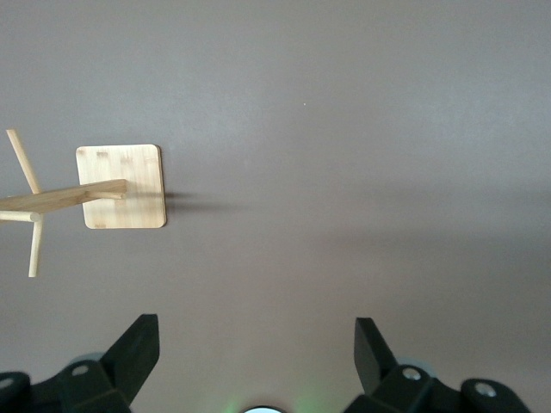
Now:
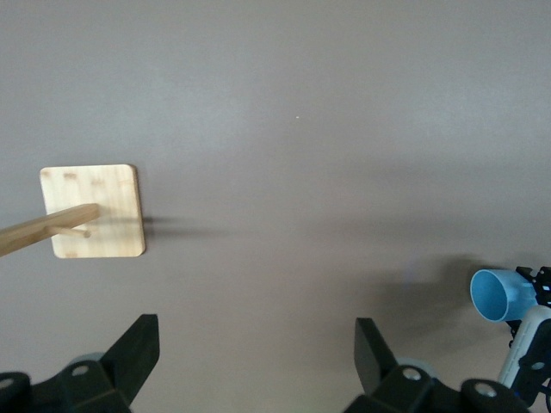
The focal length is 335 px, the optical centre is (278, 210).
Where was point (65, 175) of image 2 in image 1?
[97, 153]
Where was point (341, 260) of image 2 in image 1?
[342, 234]
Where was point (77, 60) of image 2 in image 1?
[113, 52]
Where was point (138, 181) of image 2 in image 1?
[162, 160]
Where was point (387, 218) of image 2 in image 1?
[384, 196]
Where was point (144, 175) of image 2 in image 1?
[167, 155]
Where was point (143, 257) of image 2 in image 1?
[164, 229]
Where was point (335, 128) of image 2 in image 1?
[338, 114]
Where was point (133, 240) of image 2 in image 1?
[155, 213]
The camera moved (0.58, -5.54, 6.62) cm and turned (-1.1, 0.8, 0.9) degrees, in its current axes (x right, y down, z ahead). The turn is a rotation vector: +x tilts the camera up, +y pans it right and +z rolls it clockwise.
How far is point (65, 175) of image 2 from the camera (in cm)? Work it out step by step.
Same point in image 1: (97, 153)
Lens distortion: small
With the camera's turn undone = (97, 153) rotated by (1.1, -0.8, -0.9) degrees = (89, 149)
Disparity in y = 149 - 175 = -26 px
Pixels from centre = 149 - 210 = -61 px
Depth = (focal length × move down - pixels from centre × move ahead) / disparity = (335 × (-5.54) - (-61) × 6.62) / (-26) = (-1855.9 - (-403.82)) / (-26) = -1452.08 / (-26) = 55.8 cm
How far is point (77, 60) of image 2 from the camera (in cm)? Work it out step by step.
Same point in image 1: (113, 52)
Lens distortion: small
With the camera's turn undone = (113, 52) rotated by (1.1, -0.8, -0.9) degrees = (103, 46)
Disparity in x = 103 - 77 = 26 px
Pixels from centre = 103 - 278 = -175 px
Depth = (focal length × move right - pixels from centre × move ahead) / disparity = (335 × 0.58 - (-175) × 6.62) / 26 = (194.3 - (-1158.5)) / 26 = 1352.8 / 26 = 52.0 cm
